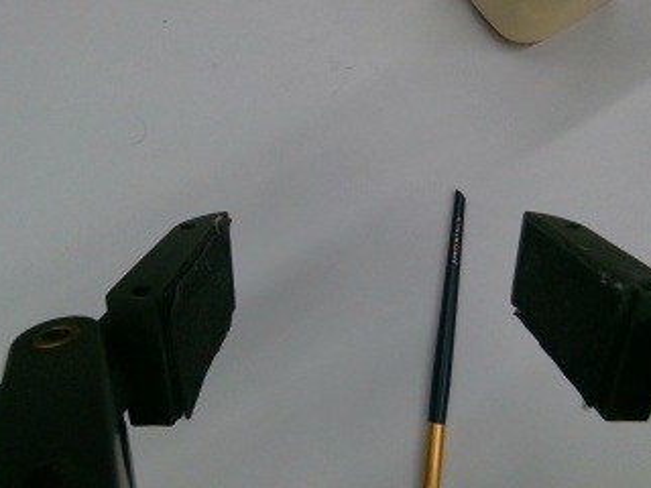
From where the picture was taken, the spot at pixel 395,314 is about 20.6 centimeters away.
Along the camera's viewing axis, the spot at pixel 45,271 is 21.4 centimeters out.
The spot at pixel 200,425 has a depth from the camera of 19.6 centimeters.
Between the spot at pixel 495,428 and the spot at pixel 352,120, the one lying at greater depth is the spot at pixel 352,120.
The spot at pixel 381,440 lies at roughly 19.3 centimeters from the camera.
